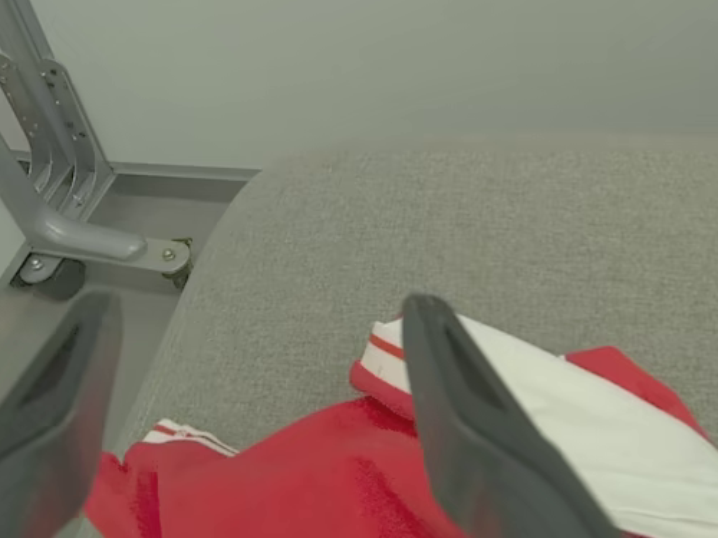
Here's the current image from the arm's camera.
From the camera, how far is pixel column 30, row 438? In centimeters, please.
It's 7.6 cm away.
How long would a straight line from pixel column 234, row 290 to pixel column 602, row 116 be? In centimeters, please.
Looks like 44.4 cm.
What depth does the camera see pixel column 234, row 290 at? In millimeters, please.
Depth: 337 mm.
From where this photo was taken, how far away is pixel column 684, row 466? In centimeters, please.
21.1 cm from the camera.
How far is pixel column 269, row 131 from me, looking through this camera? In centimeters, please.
Looks like 69.9 cm.
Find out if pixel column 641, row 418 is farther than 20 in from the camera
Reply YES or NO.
NO
